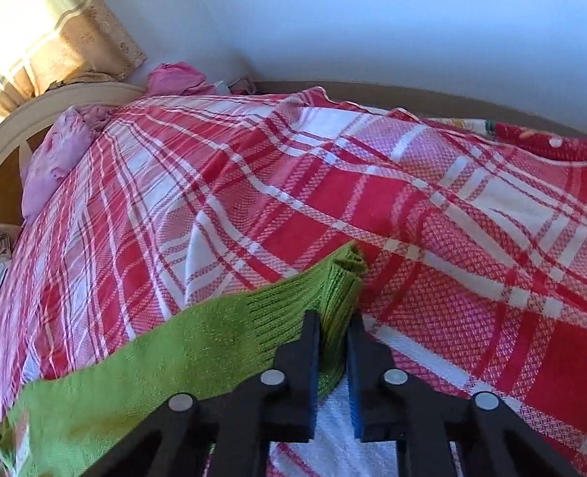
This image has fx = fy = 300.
(1) What's the straight distance from the wall at <423, 6> over to the point at <367, 261>? I need it in mm.
Solution: 1015
(2) Which of these is closer to the viewer: the wall at <423, 6> or the point at <298, 471>?
Solution: point at <298, 471>
(3) Which is closest to the camera between the point at <504, 53> and the point at <367, 261>?
Solution: point at <367, 261>
(4) How far from the point at <298, 471> is the point at <504, 53>? I need it in mm.
Solution: 1075
(5) Which is further off, the point at <306, 21> or the point at <241, 347>?
Solution: point at <306, 21>
(6) How much further away from here is the point at <186, 199> than the point at <456, 405>? I need it in mm.
Solution: 194
